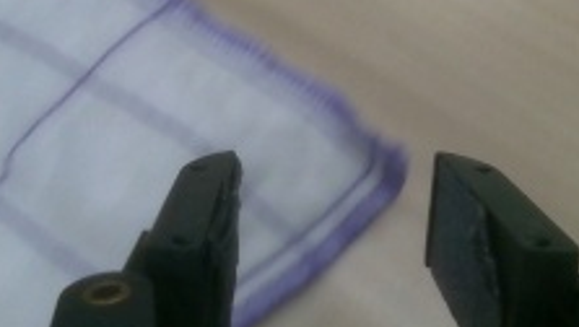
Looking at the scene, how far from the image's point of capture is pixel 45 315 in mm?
149

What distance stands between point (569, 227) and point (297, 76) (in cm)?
9.4

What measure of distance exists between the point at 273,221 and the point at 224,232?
0.078 m

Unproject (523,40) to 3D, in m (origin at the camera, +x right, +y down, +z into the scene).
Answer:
(0.079, -0.042, 0.191)

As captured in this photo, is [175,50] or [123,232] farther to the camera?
[175,50]

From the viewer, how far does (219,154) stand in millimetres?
105

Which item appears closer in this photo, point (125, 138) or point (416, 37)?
point (125, 138)

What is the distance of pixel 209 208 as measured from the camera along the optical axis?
8.2 centimetres

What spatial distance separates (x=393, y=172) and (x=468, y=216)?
3.29 inches

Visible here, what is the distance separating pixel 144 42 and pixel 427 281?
0.373 feet

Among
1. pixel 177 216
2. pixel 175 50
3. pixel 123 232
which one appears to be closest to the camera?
pixel 177 216

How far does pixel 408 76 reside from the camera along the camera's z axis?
0.183 meters

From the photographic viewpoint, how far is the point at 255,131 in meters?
0.172

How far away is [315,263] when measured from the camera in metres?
0.159

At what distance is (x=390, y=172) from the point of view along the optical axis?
170mm

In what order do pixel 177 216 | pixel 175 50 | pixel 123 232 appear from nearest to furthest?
pixel 177 216
pixel 123 232
pixel 175 50

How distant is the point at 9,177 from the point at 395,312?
0.116 metres

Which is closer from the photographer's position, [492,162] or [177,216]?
[177,216]

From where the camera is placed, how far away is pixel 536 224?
0.076m

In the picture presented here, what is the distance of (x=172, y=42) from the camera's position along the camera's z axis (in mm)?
181

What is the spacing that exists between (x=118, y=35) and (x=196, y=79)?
0.099ft

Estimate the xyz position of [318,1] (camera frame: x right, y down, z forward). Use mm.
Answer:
(10, -55, 191)

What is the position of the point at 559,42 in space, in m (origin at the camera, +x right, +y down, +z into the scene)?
(0.092, -0.041, 0.192)
